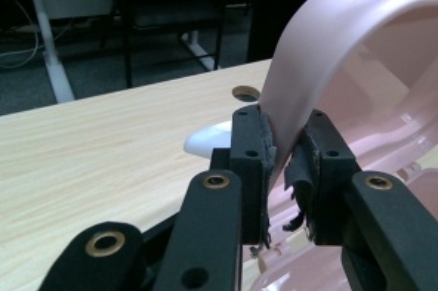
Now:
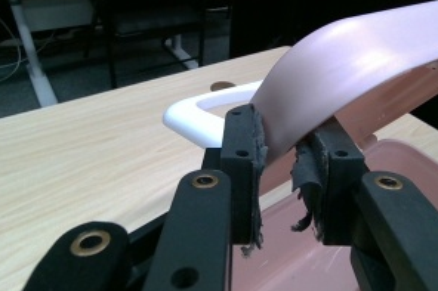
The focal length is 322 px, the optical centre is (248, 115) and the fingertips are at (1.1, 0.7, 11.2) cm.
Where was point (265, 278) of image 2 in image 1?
out of view
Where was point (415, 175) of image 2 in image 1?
out of view
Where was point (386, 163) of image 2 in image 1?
[428, 194]
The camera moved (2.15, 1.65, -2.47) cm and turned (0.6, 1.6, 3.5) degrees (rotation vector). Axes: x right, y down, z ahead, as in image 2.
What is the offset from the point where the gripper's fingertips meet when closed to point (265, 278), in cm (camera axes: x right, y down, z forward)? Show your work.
In image 1: out of view, so can't triangulate
Depth by eye ≈ 29.4 cm
Right of the camera = (x − centre x) × depth ÷ focal length = (265 − 248) × 29.4 ÷ 322 = 1.6 cm
Down from the camera = (y − centre y) × depth ÷ focal length = (278 − 115) × 29.4 ÷ 322 = 14.9 cm
Offset = (right, down, depth) − fingertips = (1.6, 14.9, 29.4) − (1.1, 0.7, 11.2) = (0.5, 14.2, 18.2) cm
Between the fingers? no
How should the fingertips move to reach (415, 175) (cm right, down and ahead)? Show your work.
In image 1: out of view, so can't triangulate
Depth by eye ≈ 29.4 cm
Right of the camera = (x − centre x) × depth ÷ focal length = (415 − 248) × 29.4 ÷ 322 = 15.2 cm
Down from the camera = (y − centre y) × depth ÷ focal length = (175 − 115) × 29.4 ÷ 322 = 5.5 cm
Offset = (right, down, depth) − fingertips = (15.2, 5.5, 29.4) − (1.1, 0.7, 11.2) = (14.1, 4.8, 18.2) cm
Between the fingers? no
